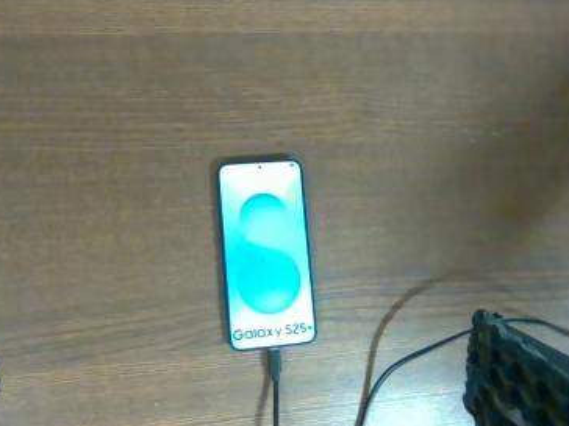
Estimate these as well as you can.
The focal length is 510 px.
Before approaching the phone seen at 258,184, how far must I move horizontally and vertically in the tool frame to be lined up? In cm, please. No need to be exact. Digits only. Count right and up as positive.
[2, -13]

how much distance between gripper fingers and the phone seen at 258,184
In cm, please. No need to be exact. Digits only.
35

